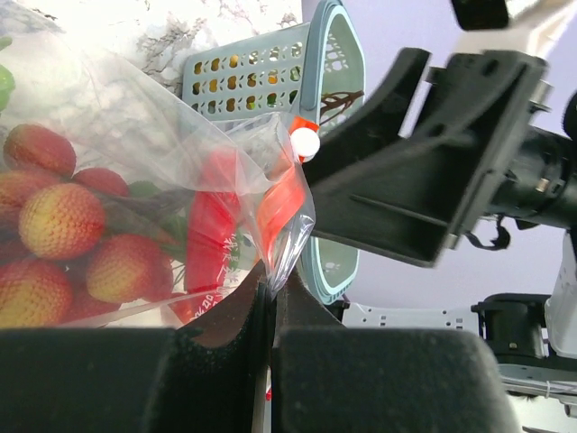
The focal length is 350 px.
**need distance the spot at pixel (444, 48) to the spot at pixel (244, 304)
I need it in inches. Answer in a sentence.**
The direct distance between the spot at pixel (444, 48) and the spot at pixel (244, 304) works out to 29.9 inches.

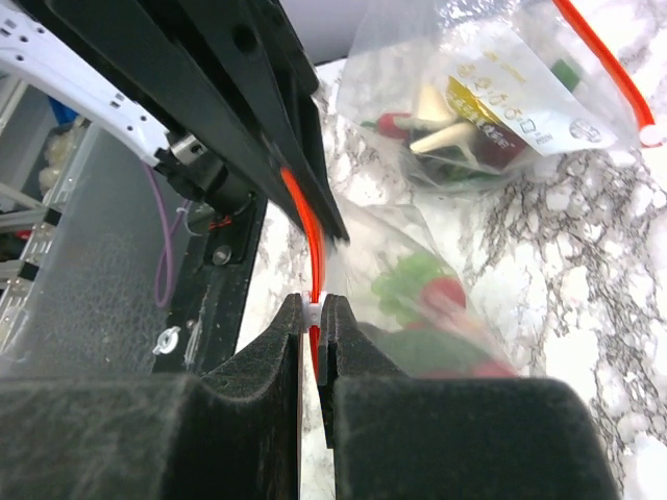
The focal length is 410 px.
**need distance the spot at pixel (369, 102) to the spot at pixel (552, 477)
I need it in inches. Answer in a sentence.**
The direct distance between the spot at pixel (369, 102) and the spot at pixel (552, 477) works out to 18.1 inches.

